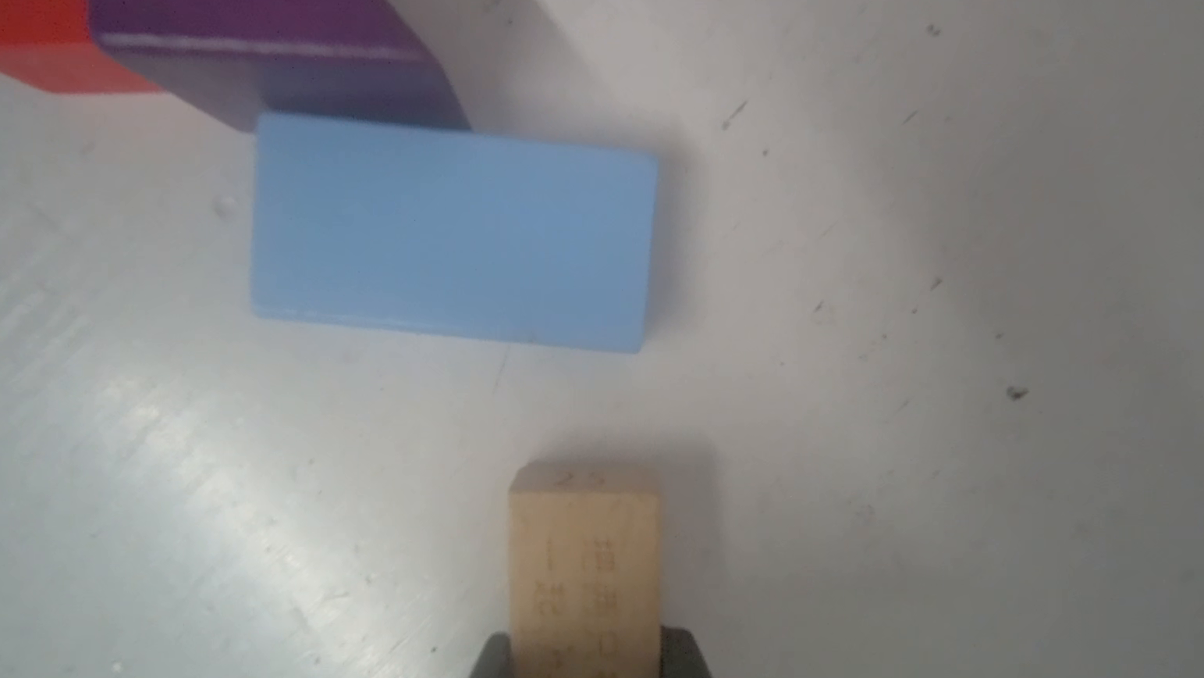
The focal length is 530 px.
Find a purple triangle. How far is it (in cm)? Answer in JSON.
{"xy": [236, 5], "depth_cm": 6.3}
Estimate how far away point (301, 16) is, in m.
0.06
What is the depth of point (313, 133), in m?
0.07
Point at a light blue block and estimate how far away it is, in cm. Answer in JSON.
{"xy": [454, 233], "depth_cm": 7.6}
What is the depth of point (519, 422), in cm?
9.3
